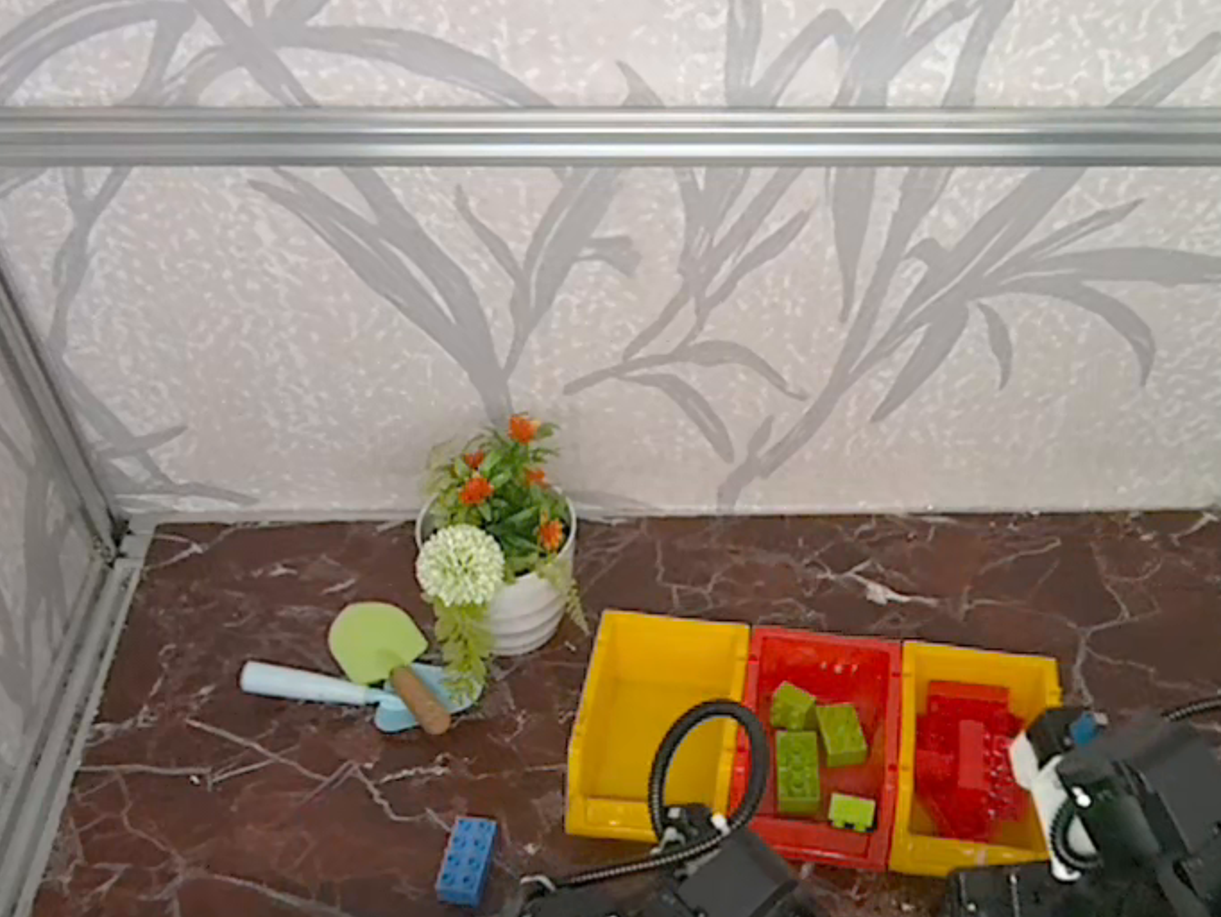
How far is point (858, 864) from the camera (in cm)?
97.8
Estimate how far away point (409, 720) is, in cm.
107.6
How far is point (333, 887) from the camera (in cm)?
99.7
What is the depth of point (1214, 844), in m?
0.583
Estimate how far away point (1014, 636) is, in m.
1.151
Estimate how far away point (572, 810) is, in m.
0.987
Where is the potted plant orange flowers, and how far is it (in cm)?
(496, 550), 100.8 cm
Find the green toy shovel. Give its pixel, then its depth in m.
(373, 645), 1.135 m
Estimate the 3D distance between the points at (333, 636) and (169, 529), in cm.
23.3
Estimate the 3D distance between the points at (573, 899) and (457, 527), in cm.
44.9
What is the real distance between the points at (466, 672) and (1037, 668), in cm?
44.2
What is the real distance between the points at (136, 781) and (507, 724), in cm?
29.8
